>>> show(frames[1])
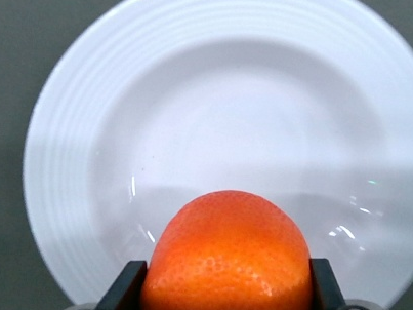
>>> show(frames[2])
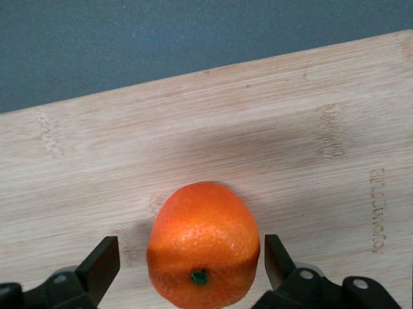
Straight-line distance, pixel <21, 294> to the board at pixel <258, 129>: 145 millimeters.
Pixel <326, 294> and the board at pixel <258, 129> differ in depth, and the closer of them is pixel <326, 294>.
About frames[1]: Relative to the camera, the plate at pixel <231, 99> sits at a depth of 217 millimeters.
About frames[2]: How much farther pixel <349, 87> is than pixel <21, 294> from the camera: 57 millimeters.
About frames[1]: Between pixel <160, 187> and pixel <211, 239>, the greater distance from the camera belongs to pixel <160, 187>.
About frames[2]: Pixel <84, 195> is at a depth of 177 millimeters.
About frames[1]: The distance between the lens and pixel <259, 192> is 228 millimeters.
